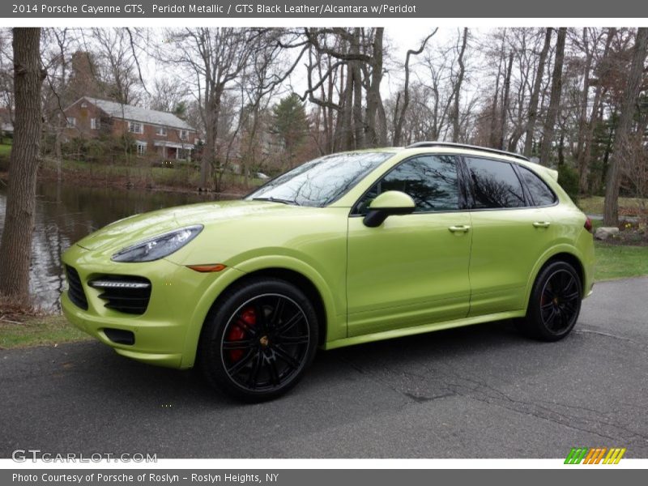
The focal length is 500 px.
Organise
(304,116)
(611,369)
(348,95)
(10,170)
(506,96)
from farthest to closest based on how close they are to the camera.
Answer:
(304,116) → (506,96) → (348,95) → (10,170) → (611,369)

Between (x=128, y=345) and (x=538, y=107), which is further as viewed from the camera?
(x=538, y=107)

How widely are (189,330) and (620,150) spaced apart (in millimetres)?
18053

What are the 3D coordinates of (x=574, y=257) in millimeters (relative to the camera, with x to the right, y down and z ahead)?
(2489, 149, 4984)

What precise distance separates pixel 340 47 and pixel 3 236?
17.5 m

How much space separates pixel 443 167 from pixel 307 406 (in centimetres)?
227

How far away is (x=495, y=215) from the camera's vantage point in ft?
14.4

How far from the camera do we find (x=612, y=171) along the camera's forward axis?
1869 centimetres

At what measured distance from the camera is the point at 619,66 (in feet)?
61.9

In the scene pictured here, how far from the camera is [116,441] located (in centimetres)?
272

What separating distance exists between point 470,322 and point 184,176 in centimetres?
4465

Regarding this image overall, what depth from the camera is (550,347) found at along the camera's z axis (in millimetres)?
4715

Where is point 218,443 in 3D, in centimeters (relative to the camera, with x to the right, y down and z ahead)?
(-58, 110, 275)

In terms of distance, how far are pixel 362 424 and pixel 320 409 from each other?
314 mm

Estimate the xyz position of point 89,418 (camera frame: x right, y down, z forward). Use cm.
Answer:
(-138, 103, 295)

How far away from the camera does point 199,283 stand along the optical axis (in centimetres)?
297

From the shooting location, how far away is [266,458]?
2641 millimetres

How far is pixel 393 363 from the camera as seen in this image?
161 inches

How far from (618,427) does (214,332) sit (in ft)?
8.52

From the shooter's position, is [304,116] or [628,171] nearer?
[628,171]

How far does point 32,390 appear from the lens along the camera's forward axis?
330cm

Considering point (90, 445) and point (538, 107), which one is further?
point (538, 107)

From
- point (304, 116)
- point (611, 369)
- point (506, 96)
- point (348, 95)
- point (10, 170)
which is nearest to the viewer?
point (611, 369)
